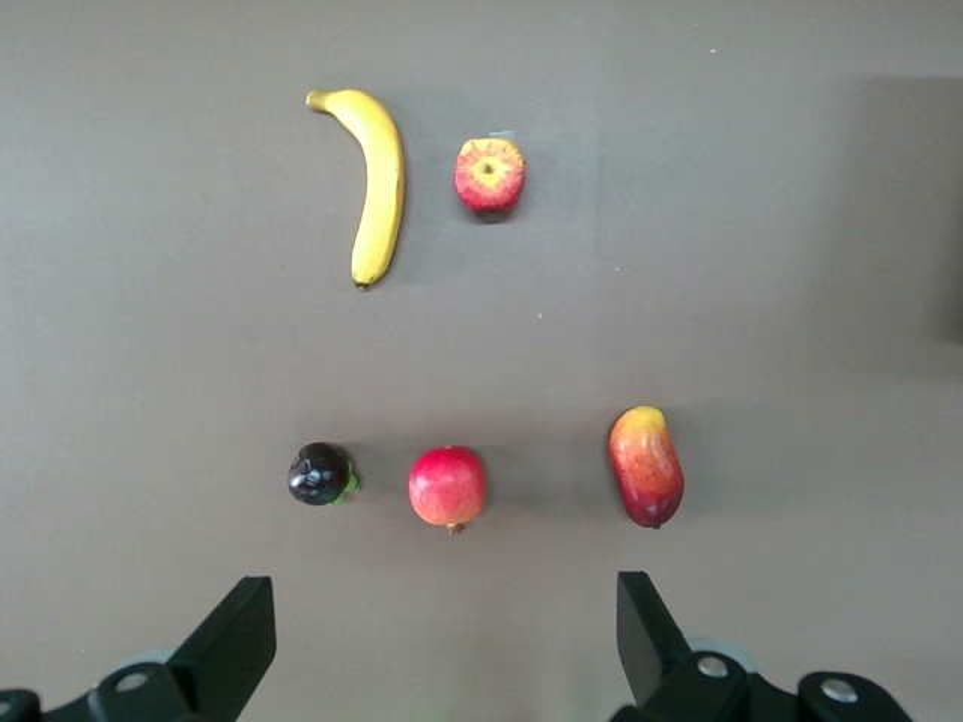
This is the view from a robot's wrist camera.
1. gripper aperture needed for the pomegranate at (449,486)?
(A) 0.03 metres
(B) 0.13 metres
(C) 0.08 metres
(D) 0.04 metres
C
2. Tell me the width of the dark fruit at (319,474) in the real world.
(A) 0.10 metres
(B) 0.07 metres
(C) 0.15 metres
B
3. How far off is the mango at (646,467) from the dark fruit at (319,474)?
(A) 0.55 metres
(B) 0.95 metres
(C) 0.32 metres
C
4. Calculate the distance from the pomegranate at (449,486) to the banana at (373,181).
(A) 0.16 metres
(B) 0.30 metres
(C) 1.02 metres
(D) 0.55 metres
B
